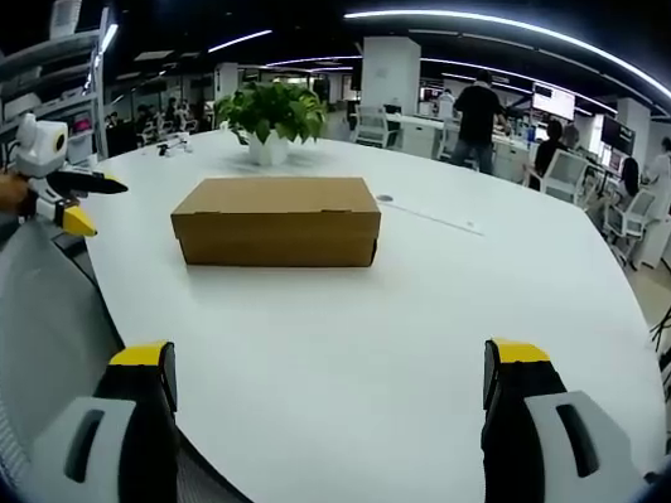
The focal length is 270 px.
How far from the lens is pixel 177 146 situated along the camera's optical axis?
115.6 cm

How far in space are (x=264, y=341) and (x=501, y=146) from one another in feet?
9.940

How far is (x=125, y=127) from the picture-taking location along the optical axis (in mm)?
2029

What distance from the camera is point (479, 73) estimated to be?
2.090 m

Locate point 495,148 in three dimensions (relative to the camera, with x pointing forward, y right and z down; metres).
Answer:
(2.370, 1.763, -1.090)

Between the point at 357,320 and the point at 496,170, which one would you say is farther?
the point at 496,170

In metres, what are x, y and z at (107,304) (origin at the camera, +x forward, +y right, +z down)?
(0.273, -0.325, 0.086)

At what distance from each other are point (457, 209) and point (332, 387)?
53.3 centimetres

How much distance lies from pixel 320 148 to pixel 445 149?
241.0 cm

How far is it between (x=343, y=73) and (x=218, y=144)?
5.359 meters

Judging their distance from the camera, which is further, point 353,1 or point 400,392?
point 353,1

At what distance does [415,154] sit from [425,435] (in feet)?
10.661

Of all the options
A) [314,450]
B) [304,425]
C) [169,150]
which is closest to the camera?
[314,450]

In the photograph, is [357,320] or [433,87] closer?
[357,320]

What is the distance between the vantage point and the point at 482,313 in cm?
31.3

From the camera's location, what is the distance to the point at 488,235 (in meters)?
0.499

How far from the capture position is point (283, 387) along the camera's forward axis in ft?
0.743

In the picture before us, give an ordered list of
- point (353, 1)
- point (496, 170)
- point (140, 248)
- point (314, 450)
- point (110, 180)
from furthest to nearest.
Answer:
point (353, 1)
point (496, 170)
point (140, 248)
point (110, 180)
point (314, 450)

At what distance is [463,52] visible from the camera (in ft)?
13.347

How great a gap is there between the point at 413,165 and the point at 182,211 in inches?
33.29

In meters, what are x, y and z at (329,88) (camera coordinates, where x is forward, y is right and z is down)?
(5.353, -0.114, -3.771)

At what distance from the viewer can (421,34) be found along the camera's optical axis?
384.0cm

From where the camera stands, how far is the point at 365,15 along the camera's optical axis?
10.318 feet
